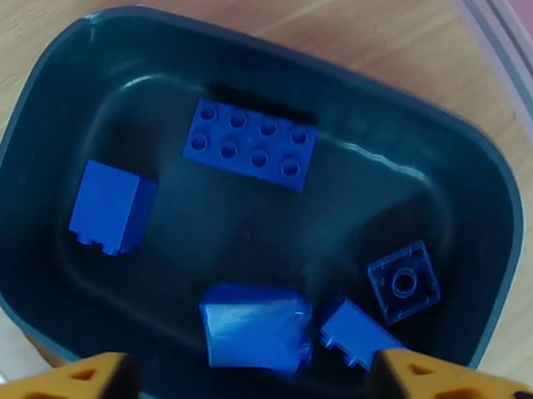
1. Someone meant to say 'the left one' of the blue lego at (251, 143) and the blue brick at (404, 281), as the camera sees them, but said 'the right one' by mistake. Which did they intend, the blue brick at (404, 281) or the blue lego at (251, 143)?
the blue lego
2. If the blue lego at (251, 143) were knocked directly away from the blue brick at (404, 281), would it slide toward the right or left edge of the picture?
left
